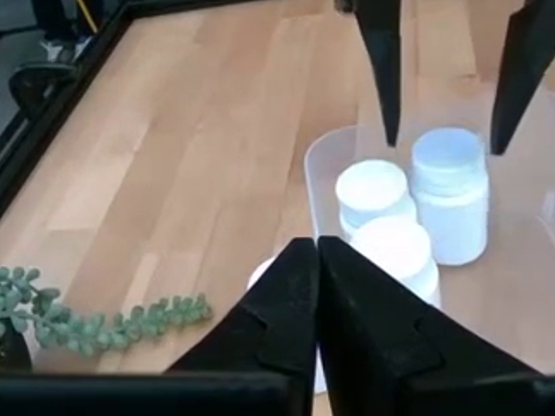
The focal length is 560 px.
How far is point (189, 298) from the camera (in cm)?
33.9
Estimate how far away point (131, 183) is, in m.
0.45
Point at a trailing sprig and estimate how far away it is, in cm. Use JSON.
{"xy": [4, 291], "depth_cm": 30.6}
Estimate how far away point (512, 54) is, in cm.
25.8
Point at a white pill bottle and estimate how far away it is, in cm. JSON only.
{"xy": [451, 186], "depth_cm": 27.6}
